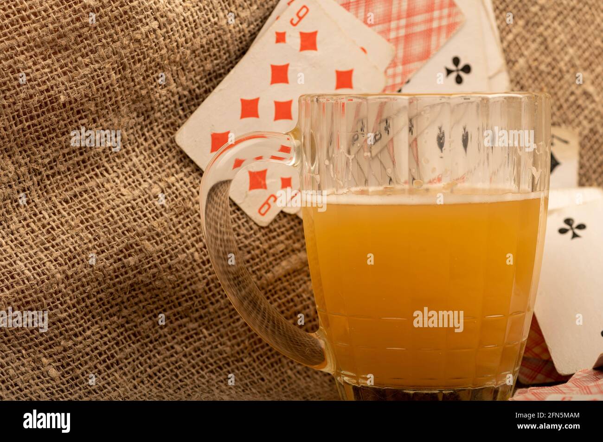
- Less than 50 centimetres from the camera: is that where the ribbed glass mug @ (405,239) is?
- yes
- depth of the glass mug handle
Tell me briefly.
- 35.3 centimetres or so.
- The playing card @ (564,157) nearer to the lens than the spot at pixel (213,215)?
- no
- How far apart, point to point, are the glass mug handle @ (227,242) and the playing card @ (564,157)? Tell me briefly.
- 21.6 centimetres or so.
- Depth to the spot at pixel (60,166), please. Tell me briefly.
- About 40.7 centimetres from the camera.
- What is the distance between the camera and the spot at pixel (230,28)? Tell me briefly.
- Around 42.9 centimetres.
- what depth is the spot at pixel (291,55) at
Tell me briefly.
- The spot at pixel (291,55) sits about 43.9 centimetres away.
